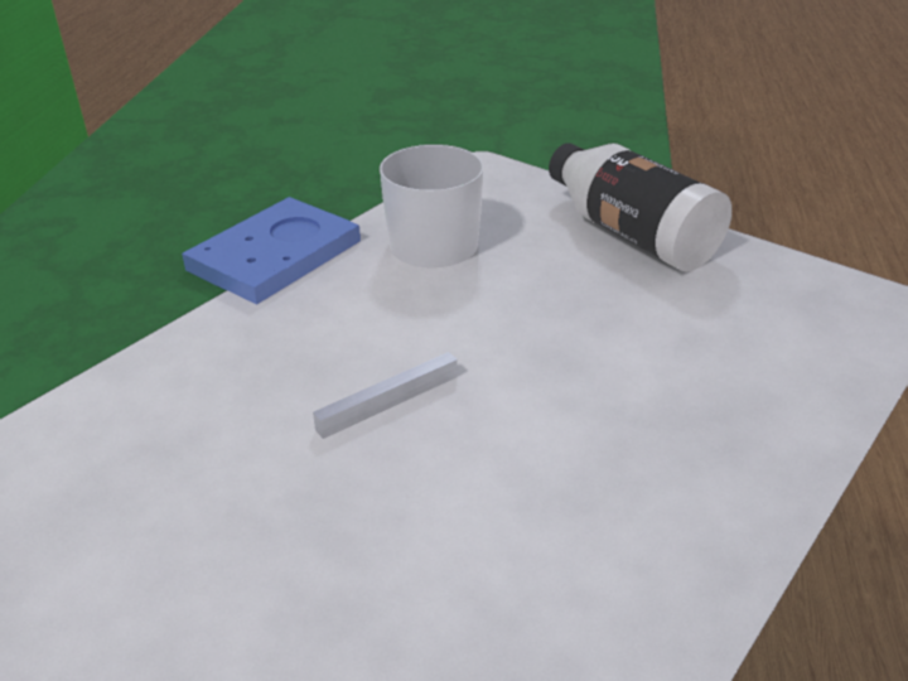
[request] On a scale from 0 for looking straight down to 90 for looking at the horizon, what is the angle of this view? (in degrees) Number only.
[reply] 53
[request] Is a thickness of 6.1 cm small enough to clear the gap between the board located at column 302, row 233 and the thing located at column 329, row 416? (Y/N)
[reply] Y
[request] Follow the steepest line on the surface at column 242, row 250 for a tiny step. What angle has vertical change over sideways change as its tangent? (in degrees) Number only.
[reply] 0
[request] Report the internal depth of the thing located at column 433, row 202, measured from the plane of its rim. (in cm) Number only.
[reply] 5.8
